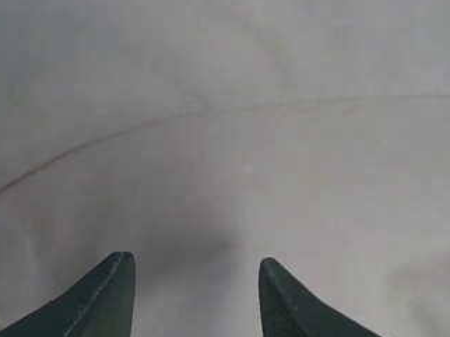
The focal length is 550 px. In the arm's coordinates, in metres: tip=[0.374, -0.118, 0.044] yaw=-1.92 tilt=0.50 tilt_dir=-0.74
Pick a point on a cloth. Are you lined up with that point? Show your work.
Cloth: at (368, 73)
Spot straight below the gripper: (175, 221)
Gap right in the picture ~ 0.059 m
Gap up in the picture ~ 0.045 m
Picture right, in the arm's axes = (cos(yaw), sin(yaw)) = (cos(-1.92), sin(-1.92)) = (-0.342, -0.940)
Picture up, in the arm's axes = (-sin(yaw), cos(yaw)) = (0.940, -0.342)
Move = gap right * picture right + gap up * picture up = 0.059 * (-0.342, -0.940) + 0.045 * (0.940, -0.342) = (0.022, -0.071) m
Target = tip + move = (0.374, -0.118) + (0.022, -0.071) = (0.396, -0.189) m
Distance to move = sqrt(0.022**2 + (-0.071)**2) = 0.074 m
Lined up (within 0.02 m)? 0.074 >= 0.02, so no
